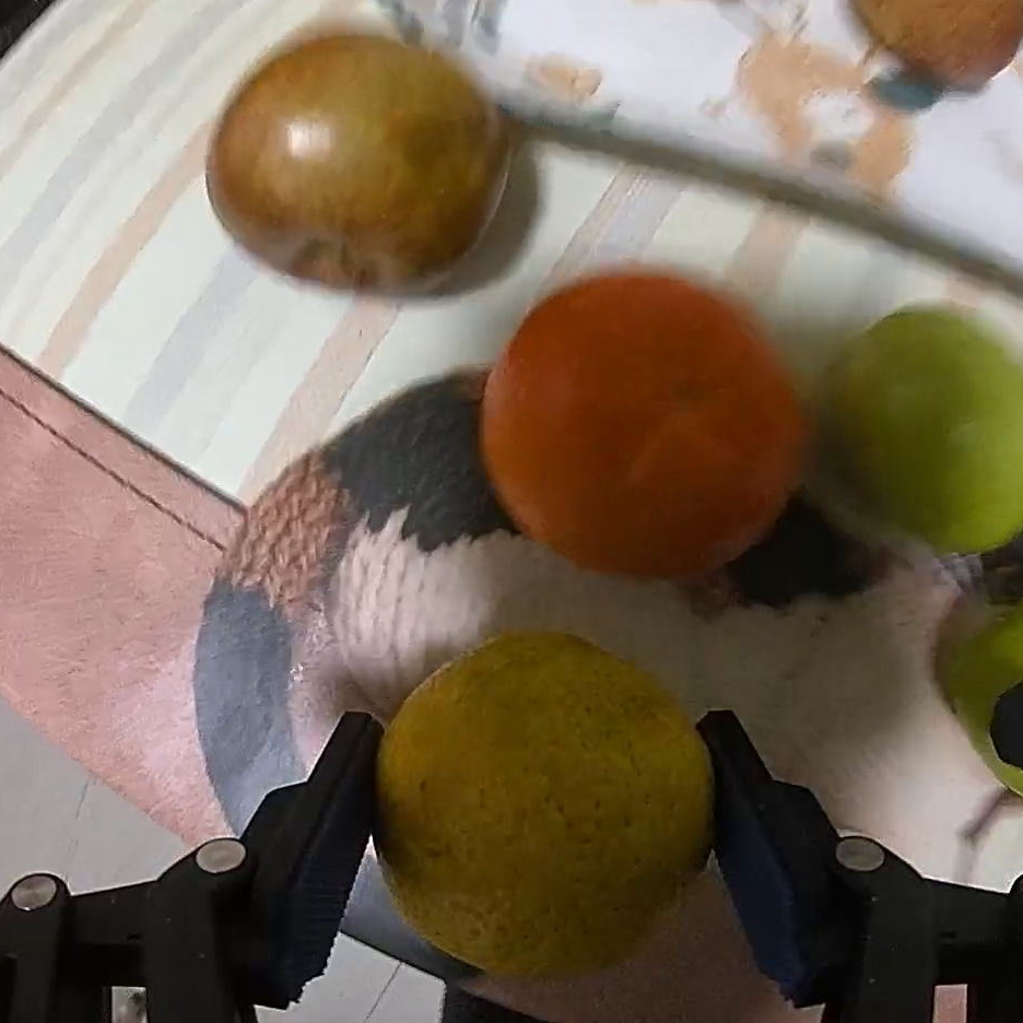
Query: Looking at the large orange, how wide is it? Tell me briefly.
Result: roughly 6.1 centimeters
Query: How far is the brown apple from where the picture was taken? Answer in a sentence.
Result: I'd estimate 10.4 centimeters.
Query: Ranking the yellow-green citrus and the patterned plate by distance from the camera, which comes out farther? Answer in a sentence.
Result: The patterned plate, it's more distant.
